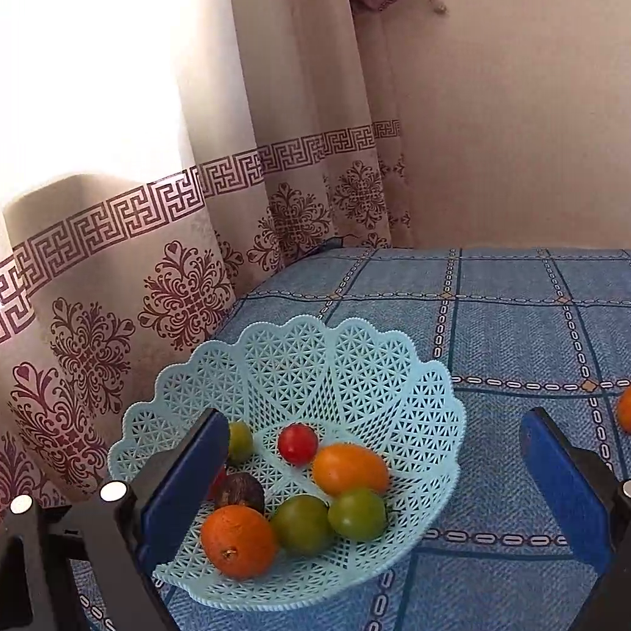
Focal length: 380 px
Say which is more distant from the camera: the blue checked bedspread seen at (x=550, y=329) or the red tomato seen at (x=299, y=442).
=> blue checked bedspread
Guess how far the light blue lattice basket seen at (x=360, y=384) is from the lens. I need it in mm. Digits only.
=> 272
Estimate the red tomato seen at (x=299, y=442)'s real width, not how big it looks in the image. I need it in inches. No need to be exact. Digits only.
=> 1
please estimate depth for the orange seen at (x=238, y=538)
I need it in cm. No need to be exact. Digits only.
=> 14
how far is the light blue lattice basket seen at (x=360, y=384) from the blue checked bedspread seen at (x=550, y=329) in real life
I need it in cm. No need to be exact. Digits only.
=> 19
